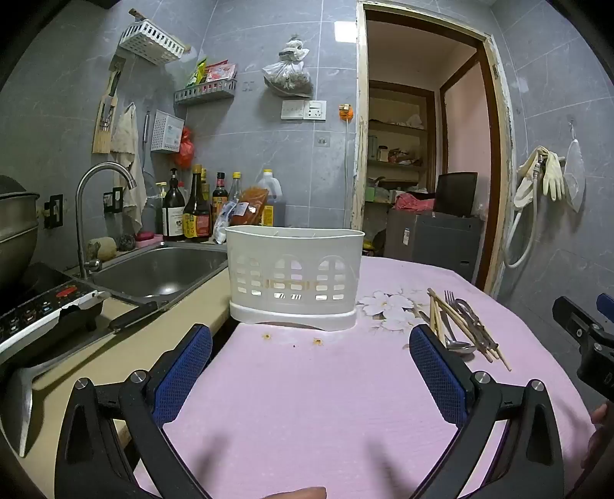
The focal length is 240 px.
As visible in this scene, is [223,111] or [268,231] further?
[223,111]

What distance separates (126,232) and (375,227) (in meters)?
1.972

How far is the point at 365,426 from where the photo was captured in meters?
0.157

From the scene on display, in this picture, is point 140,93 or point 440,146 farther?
point 440,146

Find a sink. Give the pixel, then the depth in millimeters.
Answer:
[161,269], 666 millimeters

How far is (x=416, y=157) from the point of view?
1.941 m

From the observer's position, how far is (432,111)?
1686 millimetres

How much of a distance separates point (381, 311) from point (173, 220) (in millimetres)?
727

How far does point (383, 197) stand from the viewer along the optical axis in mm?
1999

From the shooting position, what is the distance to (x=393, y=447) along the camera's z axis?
0.132 m

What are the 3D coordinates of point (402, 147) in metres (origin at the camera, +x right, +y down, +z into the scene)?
(0.906, -1.071, 1.956)

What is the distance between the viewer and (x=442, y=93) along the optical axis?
1.500 metres

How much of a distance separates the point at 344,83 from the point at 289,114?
0.857 ft

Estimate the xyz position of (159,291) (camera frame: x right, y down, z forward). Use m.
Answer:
(-0.477, 0.103, 0.640)

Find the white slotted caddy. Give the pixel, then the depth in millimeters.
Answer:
(294, 280), 294 millimeters

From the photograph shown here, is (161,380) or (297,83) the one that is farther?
(297,83)

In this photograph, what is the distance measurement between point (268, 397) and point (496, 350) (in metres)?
0.308

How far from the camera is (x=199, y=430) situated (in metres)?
0.137

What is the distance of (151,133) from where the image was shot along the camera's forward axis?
2.105 feet
